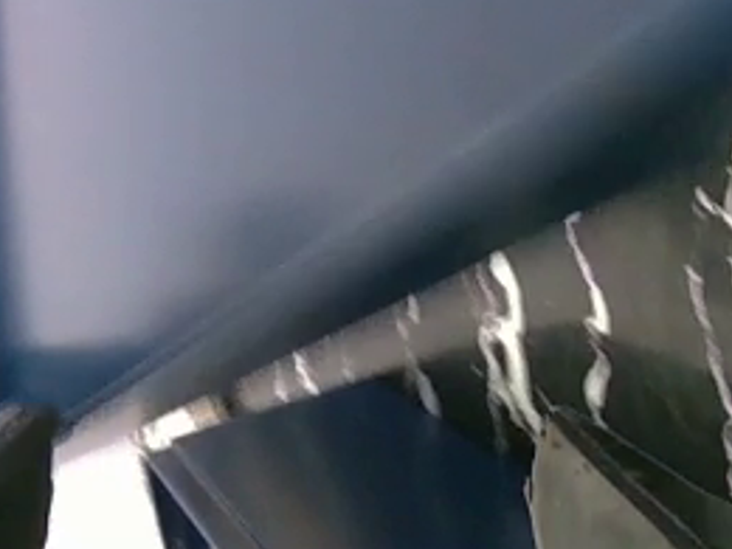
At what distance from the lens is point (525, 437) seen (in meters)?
0.294

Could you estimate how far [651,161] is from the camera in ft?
0.708

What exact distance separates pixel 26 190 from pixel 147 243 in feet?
0.220

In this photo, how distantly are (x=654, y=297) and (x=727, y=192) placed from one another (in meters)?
0.033

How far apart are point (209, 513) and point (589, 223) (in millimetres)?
132

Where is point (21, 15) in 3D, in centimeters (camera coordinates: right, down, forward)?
(-9.7, -7.3, 30.6)

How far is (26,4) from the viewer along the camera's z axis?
0.993 ft

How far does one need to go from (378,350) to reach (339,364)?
38mm

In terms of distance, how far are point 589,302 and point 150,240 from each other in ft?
0.329

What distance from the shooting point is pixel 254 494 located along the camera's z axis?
305 mm

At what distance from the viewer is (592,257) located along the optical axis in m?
0.246

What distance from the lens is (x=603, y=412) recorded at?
257 mm

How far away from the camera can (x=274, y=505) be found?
0.298 metres

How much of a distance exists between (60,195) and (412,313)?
0.368 feet

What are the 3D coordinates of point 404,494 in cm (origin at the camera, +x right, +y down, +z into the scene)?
(1.0, 5.8, 29.5)

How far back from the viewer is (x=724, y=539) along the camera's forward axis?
3.76 inches

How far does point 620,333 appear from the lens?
24.4cm

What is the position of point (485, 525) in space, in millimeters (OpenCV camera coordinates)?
(29, 62, 274)
